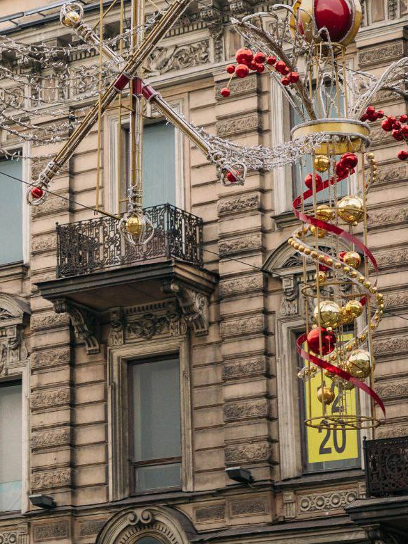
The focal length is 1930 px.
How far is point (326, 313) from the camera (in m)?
18.703
